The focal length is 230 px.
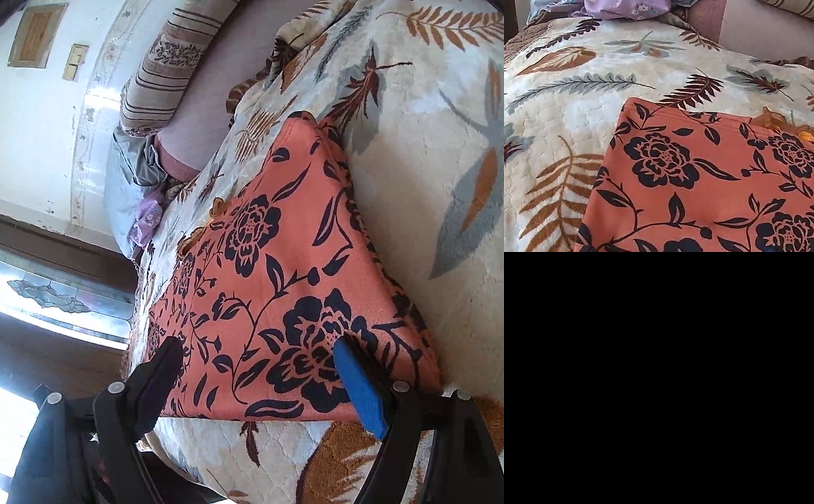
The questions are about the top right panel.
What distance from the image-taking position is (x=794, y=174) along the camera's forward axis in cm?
23.5

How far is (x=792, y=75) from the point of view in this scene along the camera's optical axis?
52.3cm

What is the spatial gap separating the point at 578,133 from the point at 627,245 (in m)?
0.167

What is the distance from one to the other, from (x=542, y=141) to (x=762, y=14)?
0.614 m

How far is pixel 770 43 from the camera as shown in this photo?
571 mm

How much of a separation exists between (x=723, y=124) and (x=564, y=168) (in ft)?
0.656

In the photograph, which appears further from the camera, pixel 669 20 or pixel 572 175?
pixel 669 20

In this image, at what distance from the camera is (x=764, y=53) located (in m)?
0.588

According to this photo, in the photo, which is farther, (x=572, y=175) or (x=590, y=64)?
(x=590, y=64)

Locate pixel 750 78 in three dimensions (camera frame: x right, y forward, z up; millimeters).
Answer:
(192, 463, 112)

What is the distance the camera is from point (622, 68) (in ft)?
1.370

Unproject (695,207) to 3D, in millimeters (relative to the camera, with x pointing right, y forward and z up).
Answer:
(32, 192, -71)

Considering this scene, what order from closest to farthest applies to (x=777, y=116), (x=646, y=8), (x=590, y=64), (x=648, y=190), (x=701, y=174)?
(x=648, y=190), (x=701, y=174), (x=777, y=116), (x=590, y=64), (x=646, y=8)

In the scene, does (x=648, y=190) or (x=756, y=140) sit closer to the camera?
(x=648, y=190)

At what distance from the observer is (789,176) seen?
0.759 feet

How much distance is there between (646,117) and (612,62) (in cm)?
20.7

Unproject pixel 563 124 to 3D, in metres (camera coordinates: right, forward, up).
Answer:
(-0.129, 0.294, 0.008)

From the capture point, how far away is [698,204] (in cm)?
19.4

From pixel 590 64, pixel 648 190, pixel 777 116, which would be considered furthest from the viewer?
pixel 590 64

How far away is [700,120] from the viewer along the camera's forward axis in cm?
29.1

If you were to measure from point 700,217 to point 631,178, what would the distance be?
0.071 m

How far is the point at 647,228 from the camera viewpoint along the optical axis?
6.65 inches

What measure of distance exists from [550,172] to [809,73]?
25.66 inches
